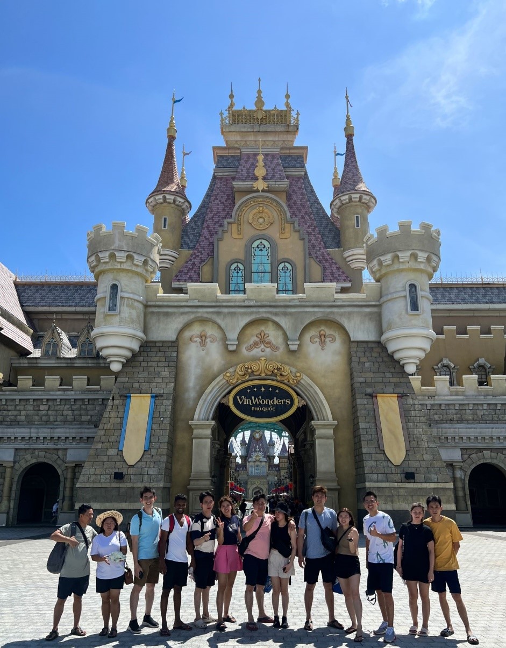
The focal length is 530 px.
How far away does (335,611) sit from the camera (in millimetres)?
8305

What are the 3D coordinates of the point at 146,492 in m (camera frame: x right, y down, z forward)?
(-1.46, 2.31, 7.32)

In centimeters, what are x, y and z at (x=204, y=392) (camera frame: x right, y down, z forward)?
(-173, 245, 1900)

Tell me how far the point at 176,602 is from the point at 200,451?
11.0 meters

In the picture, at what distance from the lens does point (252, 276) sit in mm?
25406

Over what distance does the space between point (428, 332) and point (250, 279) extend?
9.35 metres

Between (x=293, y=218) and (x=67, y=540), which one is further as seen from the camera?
(x=293, y=218)

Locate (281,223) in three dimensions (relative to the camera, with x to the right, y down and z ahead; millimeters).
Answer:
(1389, -4875, 25969)

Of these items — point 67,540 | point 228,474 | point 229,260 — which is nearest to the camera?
point 67,540

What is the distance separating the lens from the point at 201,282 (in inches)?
1005

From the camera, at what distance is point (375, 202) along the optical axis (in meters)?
30.5

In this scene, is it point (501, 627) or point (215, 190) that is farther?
point (215, 190)

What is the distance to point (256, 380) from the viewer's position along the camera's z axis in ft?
63.1

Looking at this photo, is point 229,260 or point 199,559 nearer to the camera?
point 199,559

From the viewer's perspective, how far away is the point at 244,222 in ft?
85.3

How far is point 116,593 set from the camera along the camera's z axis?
6.90m

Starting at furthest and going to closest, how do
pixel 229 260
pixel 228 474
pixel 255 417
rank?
pixel 228 474, pixel 229 260, pixel 255 417

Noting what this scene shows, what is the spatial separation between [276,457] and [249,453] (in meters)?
3.90

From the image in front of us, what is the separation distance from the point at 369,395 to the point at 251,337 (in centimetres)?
470

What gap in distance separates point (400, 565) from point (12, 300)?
30.3 meters

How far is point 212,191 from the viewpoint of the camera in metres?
31.5

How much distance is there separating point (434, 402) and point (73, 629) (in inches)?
688

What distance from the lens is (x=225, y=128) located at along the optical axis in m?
32.3
